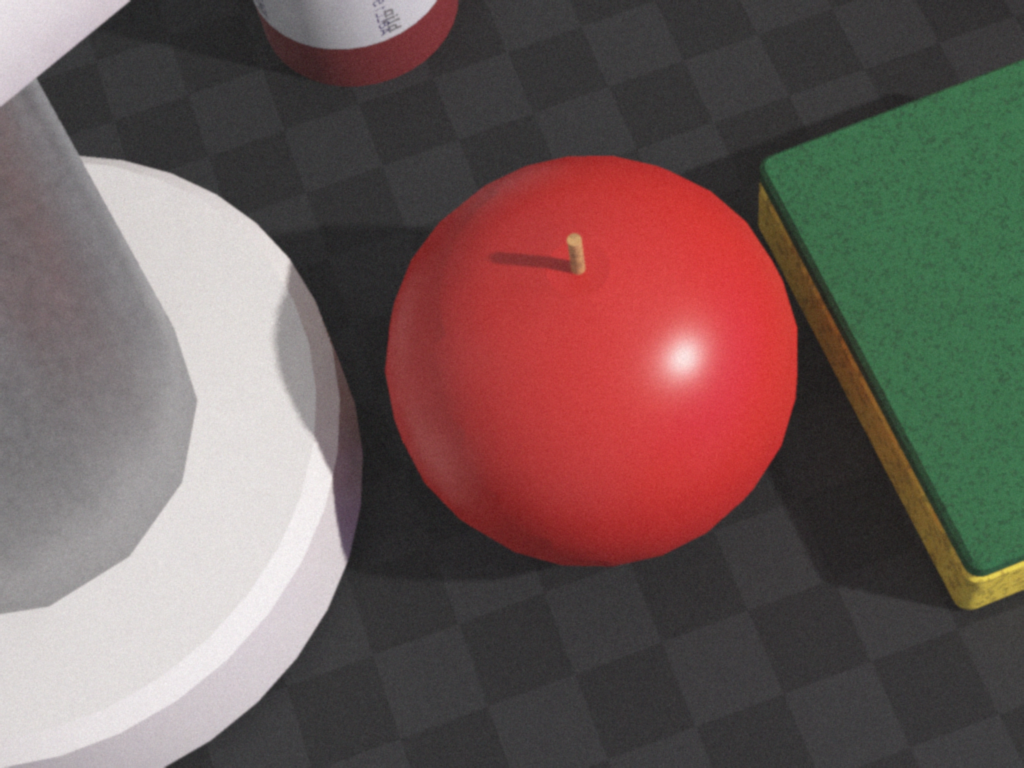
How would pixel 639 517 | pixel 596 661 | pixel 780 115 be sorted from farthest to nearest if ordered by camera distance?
pixel 780 115
pixel 596 661
pixel 639 517

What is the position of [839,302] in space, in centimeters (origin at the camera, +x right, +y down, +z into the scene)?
(6.6, -1.6, 39.1)

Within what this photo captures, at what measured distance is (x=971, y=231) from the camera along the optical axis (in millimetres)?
395

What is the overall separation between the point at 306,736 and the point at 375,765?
0.016 meters

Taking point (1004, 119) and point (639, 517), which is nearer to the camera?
point (639, 517)

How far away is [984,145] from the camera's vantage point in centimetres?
40.3

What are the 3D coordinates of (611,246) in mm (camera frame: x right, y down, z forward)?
(18, -25, 347)

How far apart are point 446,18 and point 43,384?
176mm

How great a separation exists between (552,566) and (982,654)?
0.088 meters

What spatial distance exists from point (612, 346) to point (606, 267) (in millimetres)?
15

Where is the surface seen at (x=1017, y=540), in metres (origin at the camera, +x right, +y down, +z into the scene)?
(0.095, 0.030, 0.365)

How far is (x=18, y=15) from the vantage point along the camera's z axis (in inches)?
9.43

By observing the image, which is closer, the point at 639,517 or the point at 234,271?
the point at 639,517

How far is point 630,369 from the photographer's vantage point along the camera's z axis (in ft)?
1.115

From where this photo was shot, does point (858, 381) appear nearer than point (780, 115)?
Yes

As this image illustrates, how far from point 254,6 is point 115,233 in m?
0.139

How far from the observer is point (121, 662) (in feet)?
1.189

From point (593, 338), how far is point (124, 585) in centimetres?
10.4

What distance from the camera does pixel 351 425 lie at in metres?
0.399

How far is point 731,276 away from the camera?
351 mm

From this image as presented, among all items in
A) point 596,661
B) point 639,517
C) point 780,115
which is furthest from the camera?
point 780,115

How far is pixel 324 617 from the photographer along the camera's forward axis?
40.0 cm

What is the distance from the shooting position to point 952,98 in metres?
0.409
